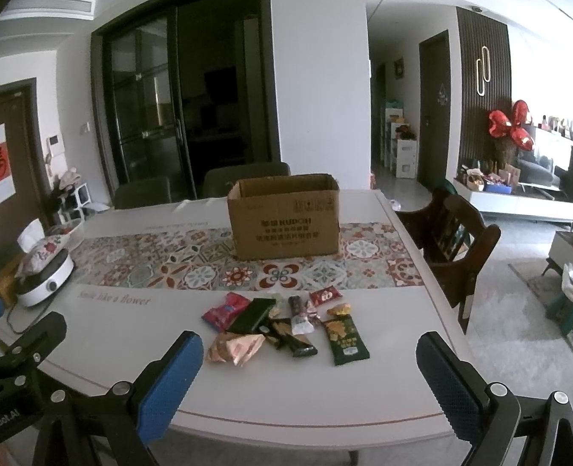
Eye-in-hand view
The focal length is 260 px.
From the camera's point of view, is the white table at x=288, y=391 more than 420 millimeters away? Answer in JSON.
Answer:
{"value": false}
From the camera, how far is the tan crinkled bag at x=236, y=346? Answer in millimetres. Answer in JSON.
Answer:
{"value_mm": 330}
In three-dimensional space, how far apart are the small red packet at x=326, y=297 and the white table at x=288, y=391? Answer in millimetres. Answer in JSON.
Answer:
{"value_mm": 181}
Quick one: the dark green flat pack at x=252, y=315 or the open cardboard box at x=283, y=217, which is farther out from the camera? Answer in JSON.
Answer:
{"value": "open cardboard box"}
What distance is the small red packet at x=326, y=297 from the camera at? Answer in millimetres. Answer in JSON.
Answer:
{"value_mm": 433}
Quick check: how far is the pink-red packet at x=225, y=311 from the dark wooden chair at x=455, y=239? Answer in millimetres. Answer in JSON.
Answer:
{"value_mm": 670}
Say the depth of the pink-red packet at x=225, y=311. Answer in millimetres. Answer in JSON.
Answer:
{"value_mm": 417}
